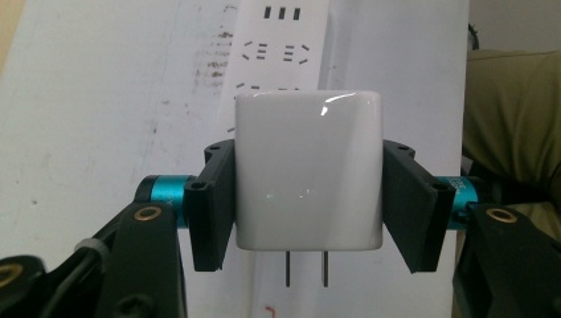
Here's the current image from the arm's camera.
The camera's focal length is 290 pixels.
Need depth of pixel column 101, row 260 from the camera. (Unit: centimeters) 6.4
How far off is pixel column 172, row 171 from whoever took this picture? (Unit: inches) 11.2
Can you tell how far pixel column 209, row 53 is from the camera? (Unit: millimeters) 303
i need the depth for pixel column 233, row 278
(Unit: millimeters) 257
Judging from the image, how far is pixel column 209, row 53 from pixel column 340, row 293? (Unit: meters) 0.265
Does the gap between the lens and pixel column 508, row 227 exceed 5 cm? Yes.
